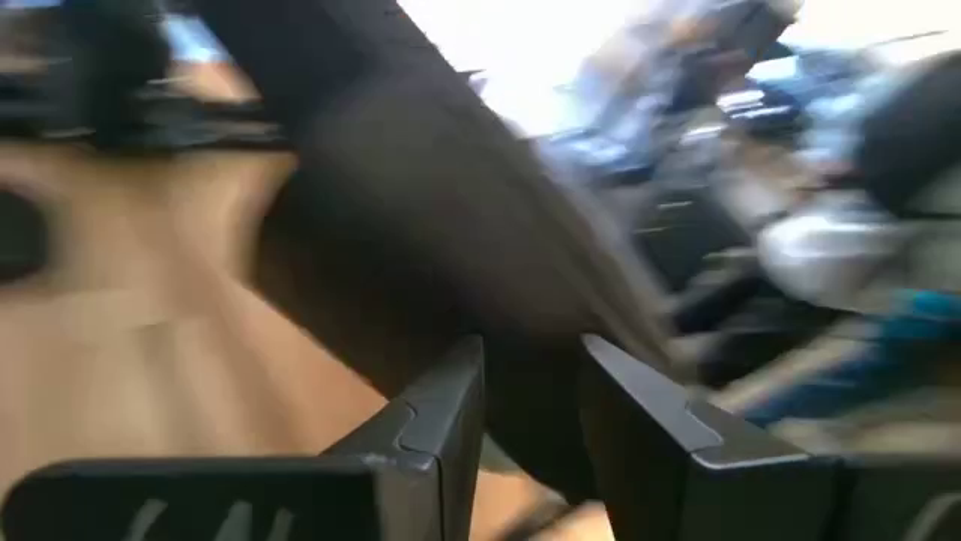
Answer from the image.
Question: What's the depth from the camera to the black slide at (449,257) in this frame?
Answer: Roughly 12.0 centimeters from the viewpoint.

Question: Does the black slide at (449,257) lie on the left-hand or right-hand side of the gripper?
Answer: Easy: left.

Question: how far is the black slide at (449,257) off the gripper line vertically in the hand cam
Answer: Roughly 1.7 centimeters up.

